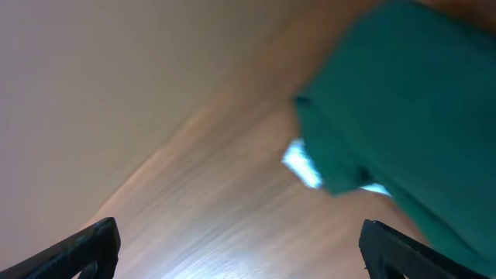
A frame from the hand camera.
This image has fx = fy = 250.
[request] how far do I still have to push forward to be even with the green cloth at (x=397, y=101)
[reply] 0.165 metres
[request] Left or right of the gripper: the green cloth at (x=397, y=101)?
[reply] right
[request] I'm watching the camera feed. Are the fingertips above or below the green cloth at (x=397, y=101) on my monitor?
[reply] below
